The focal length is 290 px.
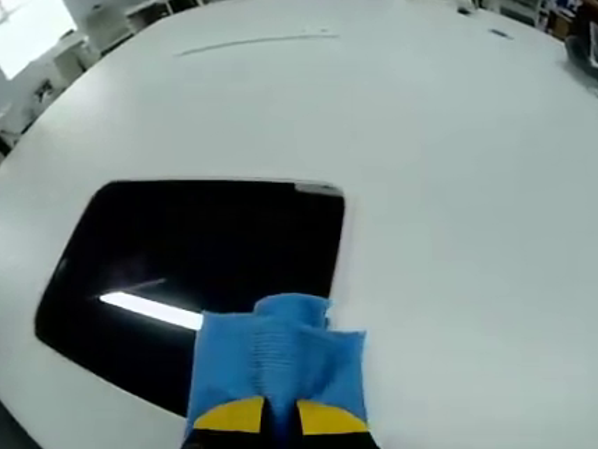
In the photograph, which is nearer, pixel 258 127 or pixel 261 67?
pixel 258 127

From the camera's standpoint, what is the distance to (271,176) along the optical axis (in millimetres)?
215

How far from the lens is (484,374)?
11.9cm

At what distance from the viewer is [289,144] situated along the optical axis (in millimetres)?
234

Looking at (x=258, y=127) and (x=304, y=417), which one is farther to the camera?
(x=258, y=127)

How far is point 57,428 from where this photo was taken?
113mm

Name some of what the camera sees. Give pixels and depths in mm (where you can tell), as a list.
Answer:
- mirror (188, 276)
- cloth (278, 360): 104 mm

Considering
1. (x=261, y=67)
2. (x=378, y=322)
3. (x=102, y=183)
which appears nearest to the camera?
(x=378, y=322)

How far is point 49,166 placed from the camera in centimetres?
31.0

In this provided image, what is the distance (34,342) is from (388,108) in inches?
14.80

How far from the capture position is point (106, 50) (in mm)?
2415

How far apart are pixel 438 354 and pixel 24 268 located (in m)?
0.364

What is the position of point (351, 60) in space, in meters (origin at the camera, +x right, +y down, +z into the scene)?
(0.070, -0.207, 0.326)

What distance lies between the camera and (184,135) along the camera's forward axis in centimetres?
26.7

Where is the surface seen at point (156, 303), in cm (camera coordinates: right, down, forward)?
(-8.6, 4.6, 15.9)

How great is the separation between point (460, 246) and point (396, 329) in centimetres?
7.0

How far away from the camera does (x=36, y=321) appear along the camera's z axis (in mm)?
159

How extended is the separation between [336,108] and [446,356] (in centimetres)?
22.2
